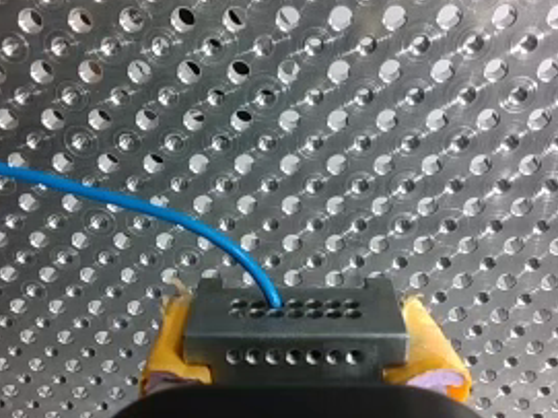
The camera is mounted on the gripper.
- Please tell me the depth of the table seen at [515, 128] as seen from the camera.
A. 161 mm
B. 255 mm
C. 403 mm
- B
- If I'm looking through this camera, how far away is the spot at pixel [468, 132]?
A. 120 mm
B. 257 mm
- B
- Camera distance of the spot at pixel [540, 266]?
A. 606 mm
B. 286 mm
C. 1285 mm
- B
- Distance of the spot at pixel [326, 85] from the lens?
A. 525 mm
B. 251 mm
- B
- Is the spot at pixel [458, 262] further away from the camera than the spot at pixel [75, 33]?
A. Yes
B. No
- A
